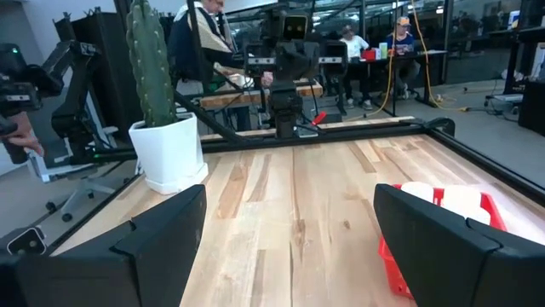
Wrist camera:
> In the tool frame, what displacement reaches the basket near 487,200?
240 millimetres to the right, 110 millimetres down and 182 millimetres forward
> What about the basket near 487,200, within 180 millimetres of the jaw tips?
No
